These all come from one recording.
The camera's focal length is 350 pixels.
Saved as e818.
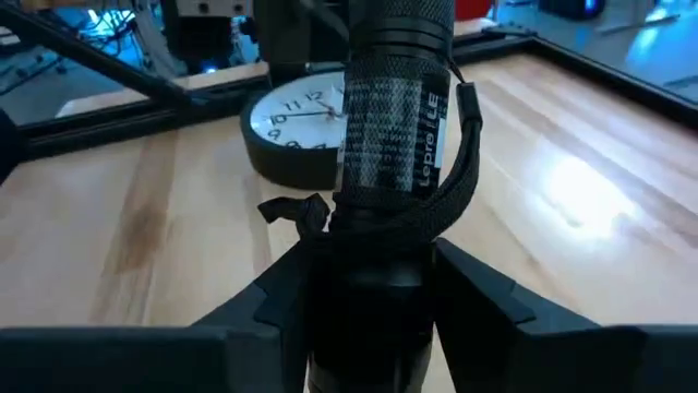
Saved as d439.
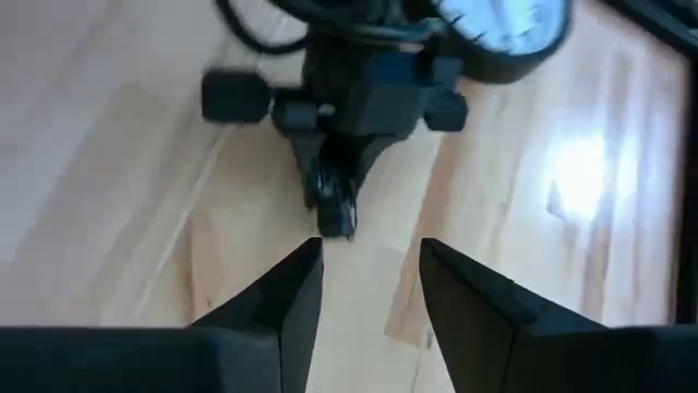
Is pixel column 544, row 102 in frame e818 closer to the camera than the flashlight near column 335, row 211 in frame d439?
no
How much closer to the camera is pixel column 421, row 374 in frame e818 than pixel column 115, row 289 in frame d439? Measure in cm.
17cm
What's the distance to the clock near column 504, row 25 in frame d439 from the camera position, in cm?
36cm
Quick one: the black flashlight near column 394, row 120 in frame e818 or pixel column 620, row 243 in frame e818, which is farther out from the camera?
pixel column 620, row 243 in frame e818
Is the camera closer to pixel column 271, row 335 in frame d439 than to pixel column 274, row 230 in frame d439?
yes
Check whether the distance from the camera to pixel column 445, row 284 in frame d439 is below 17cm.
yes
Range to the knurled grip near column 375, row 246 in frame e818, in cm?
8cm
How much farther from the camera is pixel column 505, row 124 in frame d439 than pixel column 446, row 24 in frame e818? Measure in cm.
30cm
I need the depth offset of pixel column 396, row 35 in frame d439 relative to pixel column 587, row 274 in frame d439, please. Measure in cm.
-19cm
